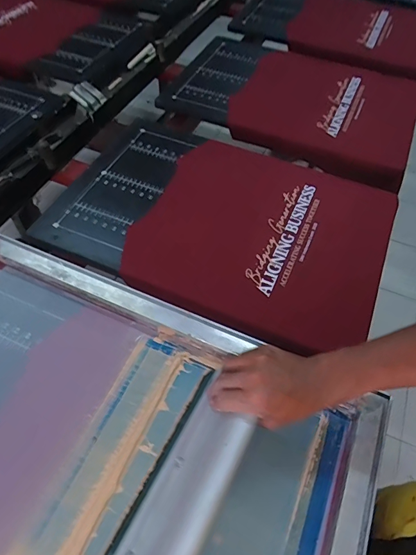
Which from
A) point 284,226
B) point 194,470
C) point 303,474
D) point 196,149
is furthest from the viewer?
point 196,149

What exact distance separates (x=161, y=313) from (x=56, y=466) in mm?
231

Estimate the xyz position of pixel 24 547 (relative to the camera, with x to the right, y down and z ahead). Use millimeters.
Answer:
(-201, 295, 426)

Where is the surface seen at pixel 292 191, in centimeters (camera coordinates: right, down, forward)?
(16.1, -16.4, 74.9)

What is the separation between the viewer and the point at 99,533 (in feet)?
1.42

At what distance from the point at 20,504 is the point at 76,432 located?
93 millimetres

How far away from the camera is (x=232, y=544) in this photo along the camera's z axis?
0.43 m

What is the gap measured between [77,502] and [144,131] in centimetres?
70.3

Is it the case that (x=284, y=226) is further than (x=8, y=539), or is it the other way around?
(x=284, y=226)

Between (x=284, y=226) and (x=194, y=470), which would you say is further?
(x=284, y=226)

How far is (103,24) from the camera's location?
3.661 feet

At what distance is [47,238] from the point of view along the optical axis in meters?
0.68

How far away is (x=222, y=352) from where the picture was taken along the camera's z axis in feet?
1.82

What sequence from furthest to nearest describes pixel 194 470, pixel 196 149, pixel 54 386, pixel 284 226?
1. pixel 196 149
2. pixel 284 226
3. pixel 54 386
4. pixel 194 470

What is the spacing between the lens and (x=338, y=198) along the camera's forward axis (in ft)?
2.39

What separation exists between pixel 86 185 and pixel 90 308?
0.28 m

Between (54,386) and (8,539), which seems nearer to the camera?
(8,539)

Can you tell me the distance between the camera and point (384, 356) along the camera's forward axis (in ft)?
1.36

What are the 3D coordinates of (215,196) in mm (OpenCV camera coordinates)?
(14, -156, 757)

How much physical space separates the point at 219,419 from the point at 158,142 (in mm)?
614

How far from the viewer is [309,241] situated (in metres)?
0.69

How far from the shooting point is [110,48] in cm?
106.4

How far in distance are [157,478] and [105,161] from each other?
1.957 feet
